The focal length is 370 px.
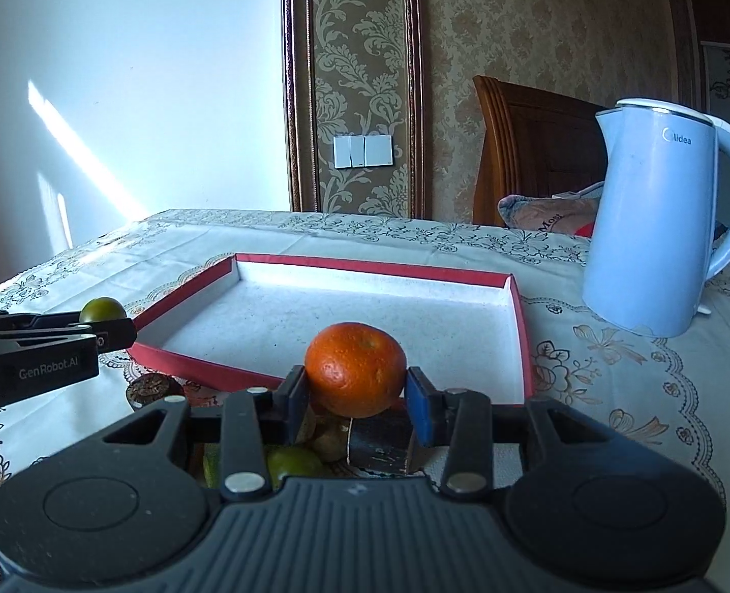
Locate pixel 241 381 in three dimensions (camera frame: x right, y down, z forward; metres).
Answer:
(-0.084, 0.059, 0.247)

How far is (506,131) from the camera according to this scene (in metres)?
1.10

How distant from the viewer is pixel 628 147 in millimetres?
286

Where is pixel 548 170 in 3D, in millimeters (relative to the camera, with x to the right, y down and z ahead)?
(671, -452, 1211)

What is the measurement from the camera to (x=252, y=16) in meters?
0.78

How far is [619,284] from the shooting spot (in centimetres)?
32.7

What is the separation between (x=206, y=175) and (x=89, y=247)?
0.42m

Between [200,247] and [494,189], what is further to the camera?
[494,189]

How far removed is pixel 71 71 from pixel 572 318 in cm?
125.6

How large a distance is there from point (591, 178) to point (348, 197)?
1.06 metres

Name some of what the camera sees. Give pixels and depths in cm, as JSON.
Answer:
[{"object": "red tray", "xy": [517, 315], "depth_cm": 30.2}]

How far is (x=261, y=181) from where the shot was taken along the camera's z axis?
996 mm

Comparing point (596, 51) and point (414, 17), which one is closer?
point (414, 17)

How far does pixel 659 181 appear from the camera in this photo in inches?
10.55

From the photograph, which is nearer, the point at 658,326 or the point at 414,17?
the point at 658,326

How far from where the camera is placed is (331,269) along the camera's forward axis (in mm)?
409

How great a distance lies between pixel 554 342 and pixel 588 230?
78.8 centimetres

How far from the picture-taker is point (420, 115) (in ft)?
3.41
